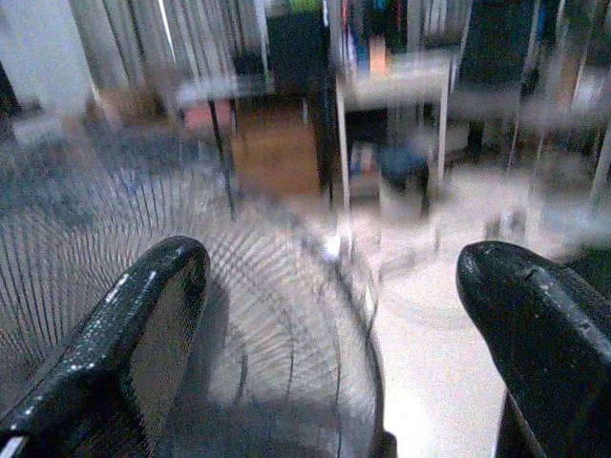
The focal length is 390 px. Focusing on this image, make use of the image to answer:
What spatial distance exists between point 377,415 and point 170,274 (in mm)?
283

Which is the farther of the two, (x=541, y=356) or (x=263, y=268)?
(x=263, y=268)

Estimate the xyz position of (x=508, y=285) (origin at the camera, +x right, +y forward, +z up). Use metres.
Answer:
(0.041, 0.078, -0.012)

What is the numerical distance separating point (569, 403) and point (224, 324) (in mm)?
297

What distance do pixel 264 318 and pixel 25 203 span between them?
0.207 metres

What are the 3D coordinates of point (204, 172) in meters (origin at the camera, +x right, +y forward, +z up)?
(-0.076, 0.292, 0.040)

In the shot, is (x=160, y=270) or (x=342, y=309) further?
(x=342, y=309)

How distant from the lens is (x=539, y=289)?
0.231 feet

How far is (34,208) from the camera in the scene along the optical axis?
29.8 centimetres

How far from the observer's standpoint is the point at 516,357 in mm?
79

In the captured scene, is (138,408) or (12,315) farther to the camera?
(12,315)

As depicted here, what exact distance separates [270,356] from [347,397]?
0.236 feet

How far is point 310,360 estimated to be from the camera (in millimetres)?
320

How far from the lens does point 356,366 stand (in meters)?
0.308

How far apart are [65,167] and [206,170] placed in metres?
0.109

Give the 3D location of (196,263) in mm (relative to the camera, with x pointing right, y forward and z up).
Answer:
(-26, 91, -9)

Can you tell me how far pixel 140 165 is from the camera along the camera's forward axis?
291 millimetres

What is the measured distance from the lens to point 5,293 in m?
0.301

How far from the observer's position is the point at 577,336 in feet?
0.206

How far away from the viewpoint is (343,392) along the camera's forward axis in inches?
12.30

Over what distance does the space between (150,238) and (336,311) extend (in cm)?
15.7
